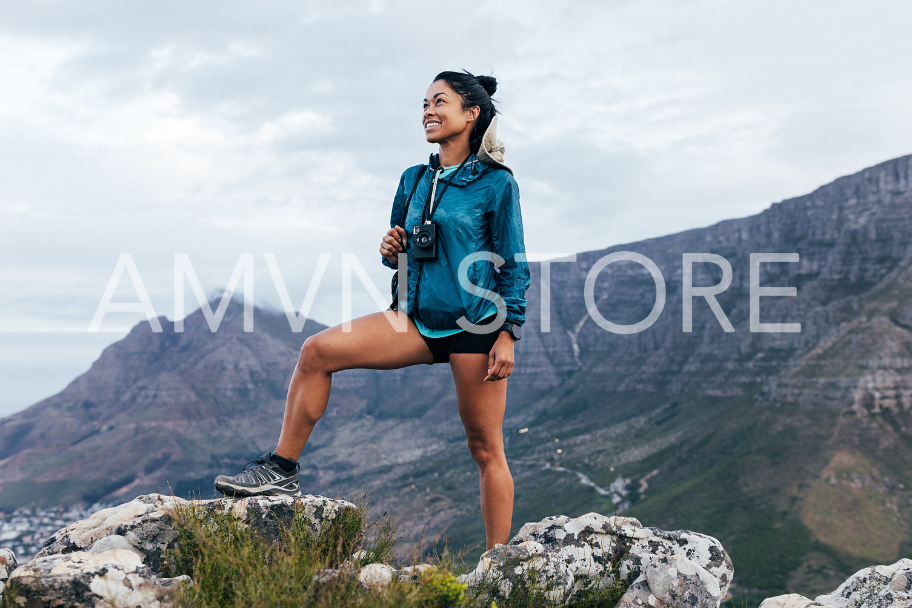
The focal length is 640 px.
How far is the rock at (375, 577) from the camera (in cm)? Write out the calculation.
Opposite edges: (358, 575), (393, 575)
Real span ≈ 16.6 cm
Span in the image = 393 - 358 = 35 px
Depth = focal length × real span / span in the image = 640 × 16.6 / 35 = 303.5 cm
